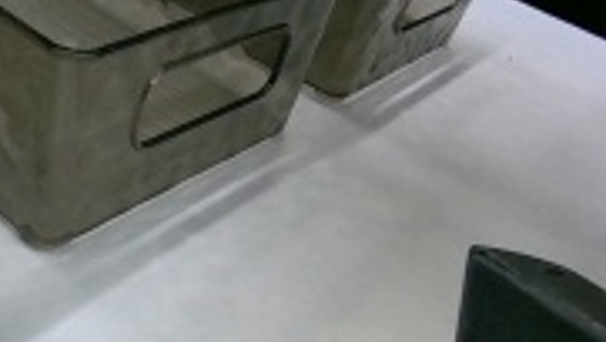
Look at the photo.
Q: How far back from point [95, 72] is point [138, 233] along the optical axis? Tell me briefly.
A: Point [138, 233] is farther by 56 millimeters.
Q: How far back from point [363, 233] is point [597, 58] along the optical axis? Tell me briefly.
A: Point [597, 58] is farther by 250 millimeters.
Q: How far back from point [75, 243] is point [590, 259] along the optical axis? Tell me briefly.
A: Point [590, 259] is farther by 101 millimeters.
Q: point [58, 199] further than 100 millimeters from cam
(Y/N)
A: Y.
